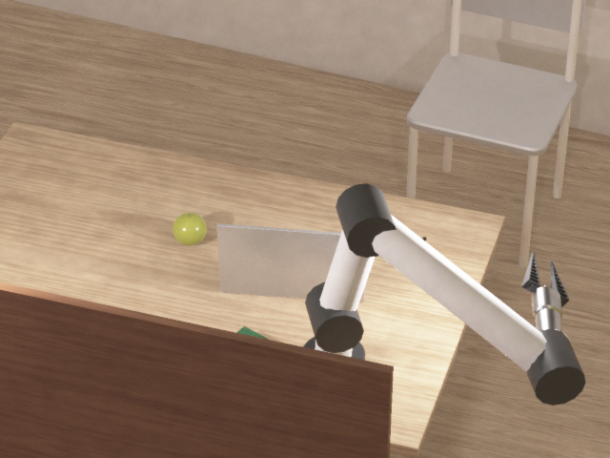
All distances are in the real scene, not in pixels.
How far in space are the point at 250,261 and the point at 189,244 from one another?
0.820 feet

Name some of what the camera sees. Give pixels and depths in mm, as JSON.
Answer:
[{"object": "laptop", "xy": [274, 260], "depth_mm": 4530}]

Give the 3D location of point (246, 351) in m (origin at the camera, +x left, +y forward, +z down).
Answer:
(0.111, 3.754, 0.233)

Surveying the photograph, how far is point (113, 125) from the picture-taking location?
6.758 m

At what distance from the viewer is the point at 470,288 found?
4.117m

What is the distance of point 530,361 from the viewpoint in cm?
408.6

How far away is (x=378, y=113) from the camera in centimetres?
682.3

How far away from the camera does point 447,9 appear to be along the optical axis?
666.9cm

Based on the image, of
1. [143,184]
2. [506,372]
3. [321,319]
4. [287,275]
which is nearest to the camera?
[321,319]

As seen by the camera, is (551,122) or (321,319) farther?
(551,122)

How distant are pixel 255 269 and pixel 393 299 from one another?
33.1 cm

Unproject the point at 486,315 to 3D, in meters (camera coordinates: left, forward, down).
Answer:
(-0.377, 4.102, 0.179)

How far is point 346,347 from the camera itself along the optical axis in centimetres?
433.2

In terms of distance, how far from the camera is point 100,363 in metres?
3.895

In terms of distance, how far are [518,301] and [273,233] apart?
1748 millimetres

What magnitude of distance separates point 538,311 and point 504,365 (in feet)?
5.348

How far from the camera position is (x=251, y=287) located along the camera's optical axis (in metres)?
4.601

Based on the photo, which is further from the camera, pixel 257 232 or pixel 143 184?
pixel 143 184
